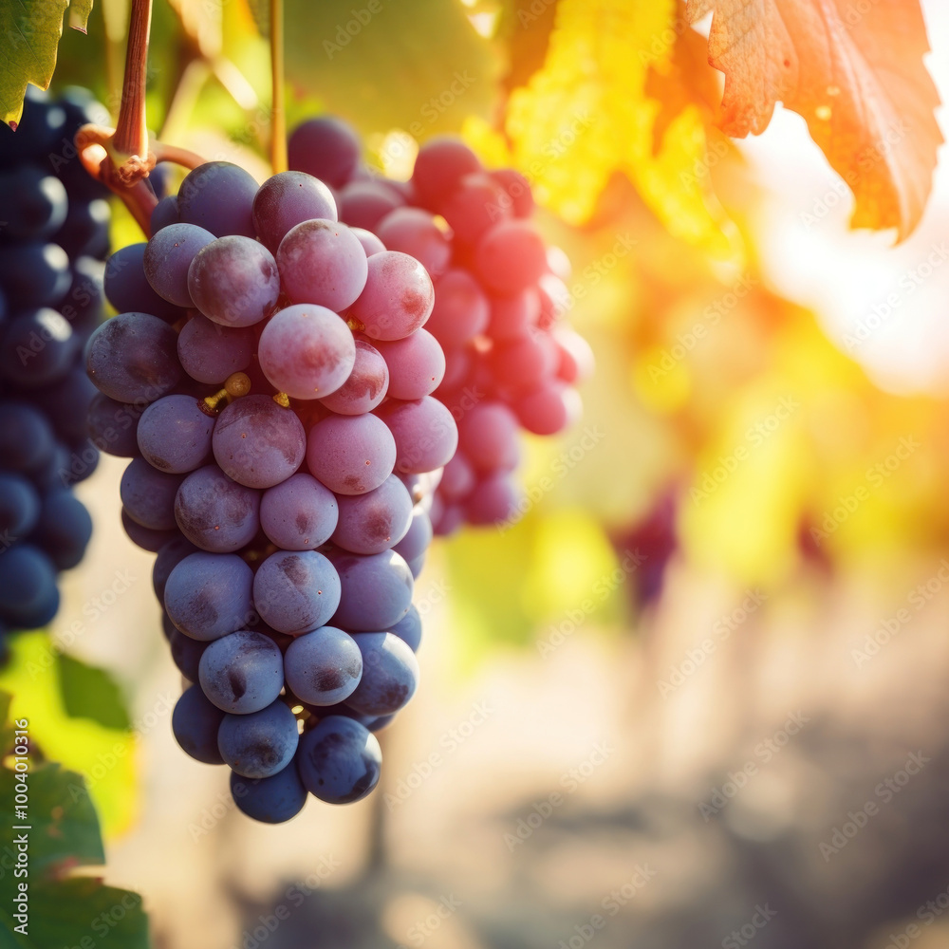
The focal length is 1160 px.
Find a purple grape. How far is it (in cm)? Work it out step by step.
Position in the image: (307, 351)
Edges: (263, 332), (350, 370)
Size in the image = √((350 - 263)² + (370 - 332)²) = 95 px
Actual size ≈ 1.8 cm
Depth = focal length × actual size / size in the image = 1160 × 1.8 / 95 = 22.0 cm
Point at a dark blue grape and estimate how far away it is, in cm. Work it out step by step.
Position in the image: (339, 760)
Edges: (328, 717), (350, 803)
Size in the image = √((350 - 328)² + (803 - 717)²) = 89 px
Actual size ≈ 1.9 cm
Depth = focal length × actual size / size in the image = 1160 × 1.9 / 89 = 24.8 cm
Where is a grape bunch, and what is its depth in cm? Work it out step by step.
Position in the image: (276, 470)
Edges: (243, 171), (300, 807)
Size in the image = √((300 - 243)² + (807 - 171)²) = 639 px
Actual size ≈ 13.0 cm
Depth = focal length × actual size / size in the image = 1160 × 13.0 / 639 = 23.6 cm
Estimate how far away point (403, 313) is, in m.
0.232
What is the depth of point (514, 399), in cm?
33.5
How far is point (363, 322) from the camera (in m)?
0.235
